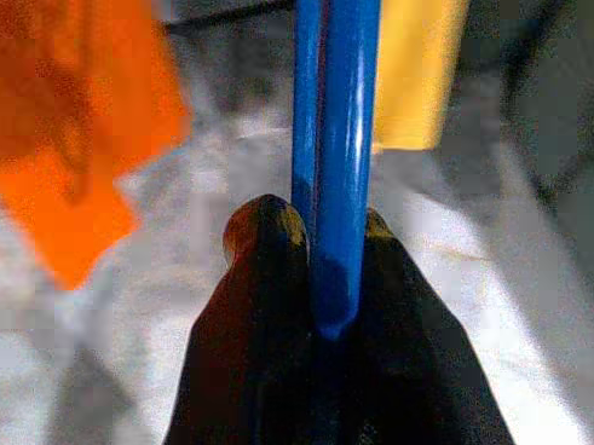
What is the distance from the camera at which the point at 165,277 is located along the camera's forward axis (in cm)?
75.7

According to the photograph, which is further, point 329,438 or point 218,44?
point 218,44

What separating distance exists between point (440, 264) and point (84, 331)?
567mm

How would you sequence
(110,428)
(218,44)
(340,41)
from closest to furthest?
(340,41)
(110,428)
(218,44)

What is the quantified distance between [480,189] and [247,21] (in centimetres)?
53.9

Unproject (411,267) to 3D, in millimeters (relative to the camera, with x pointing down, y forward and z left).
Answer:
(7, 75, -17)

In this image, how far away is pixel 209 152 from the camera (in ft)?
2.763

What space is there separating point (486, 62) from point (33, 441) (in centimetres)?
87.8

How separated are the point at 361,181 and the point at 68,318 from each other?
776 millimetres

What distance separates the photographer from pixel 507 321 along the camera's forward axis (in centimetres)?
77.2

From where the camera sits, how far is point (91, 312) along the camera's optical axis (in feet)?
2.413

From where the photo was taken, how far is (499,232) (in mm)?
828

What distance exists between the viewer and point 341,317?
0.066 m

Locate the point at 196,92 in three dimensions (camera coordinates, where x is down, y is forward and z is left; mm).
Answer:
(-240, 885, 185)

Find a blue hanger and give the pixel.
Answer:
(334,104)

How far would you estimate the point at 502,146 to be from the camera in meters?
0.846

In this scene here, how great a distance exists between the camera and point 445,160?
33.92 inches

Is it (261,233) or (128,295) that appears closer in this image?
(261,233)
